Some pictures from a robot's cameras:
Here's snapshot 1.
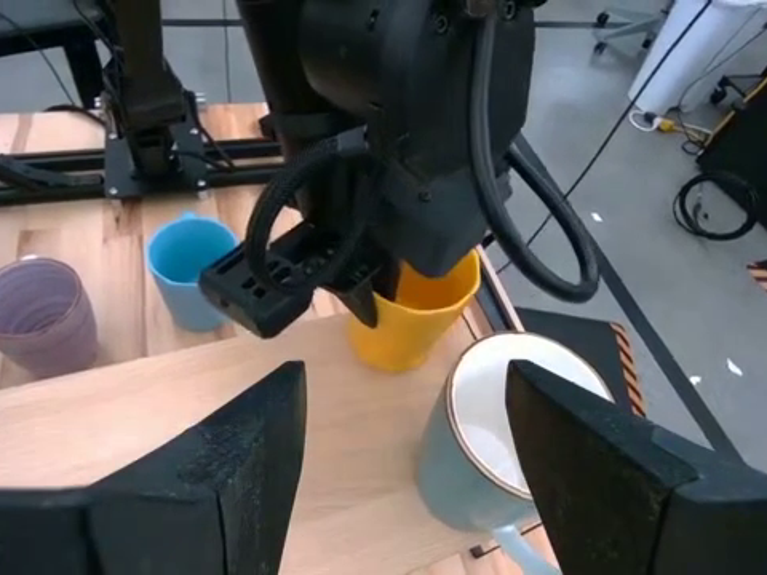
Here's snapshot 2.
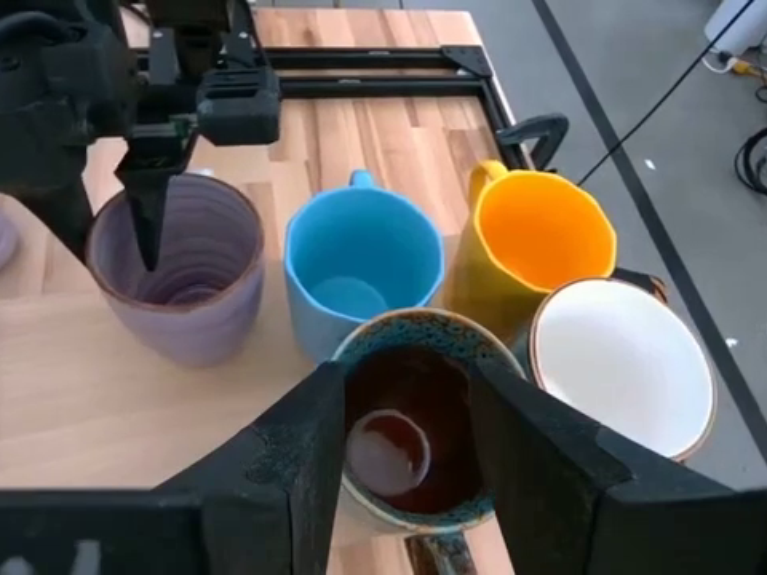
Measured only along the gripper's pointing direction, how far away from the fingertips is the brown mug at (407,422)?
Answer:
6.9 inches
